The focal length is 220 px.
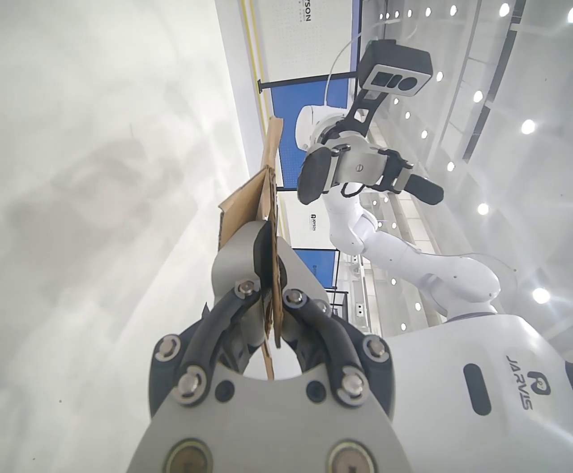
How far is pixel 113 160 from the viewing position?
20.9cm

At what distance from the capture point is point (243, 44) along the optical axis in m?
2.069

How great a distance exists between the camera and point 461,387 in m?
0.293

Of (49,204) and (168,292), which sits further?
(168,292)

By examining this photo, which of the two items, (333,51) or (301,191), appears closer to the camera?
(301,191)

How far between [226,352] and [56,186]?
0.196 m

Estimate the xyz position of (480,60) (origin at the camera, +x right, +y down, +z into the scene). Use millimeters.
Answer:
(3776, -3281, 3446)

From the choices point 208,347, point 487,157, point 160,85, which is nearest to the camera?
point 208,347

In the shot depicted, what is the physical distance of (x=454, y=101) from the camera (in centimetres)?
422.6

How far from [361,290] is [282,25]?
5259mm

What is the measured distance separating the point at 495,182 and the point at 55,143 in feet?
17.823

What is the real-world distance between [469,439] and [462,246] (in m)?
5.404

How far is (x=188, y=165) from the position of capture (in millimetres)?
338

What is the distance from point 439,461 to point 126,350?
1.445 ft

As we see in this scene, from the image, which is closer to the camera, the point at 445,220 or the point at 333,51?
the point at 333,51

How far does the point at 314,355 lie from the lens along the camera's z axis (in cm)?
7.7

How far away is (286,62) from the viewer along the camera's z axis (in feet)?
7.673

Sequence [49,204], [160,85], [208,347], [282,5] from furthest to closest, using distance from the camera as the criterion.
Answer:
[282,5]
[160,85]
[49,204]
[208,347]

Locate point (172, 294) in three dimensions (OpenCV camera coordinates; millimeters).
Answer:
(-150, 81, 313)

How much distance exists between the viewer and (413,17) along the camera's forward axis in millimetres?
4640

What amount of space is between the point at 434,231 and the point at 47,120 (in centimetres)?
610.7

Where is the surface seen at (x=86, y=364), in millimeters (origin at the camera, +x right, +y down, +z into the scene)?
(-174, 115, 186)

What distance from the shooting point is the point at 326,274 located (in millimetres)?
4069
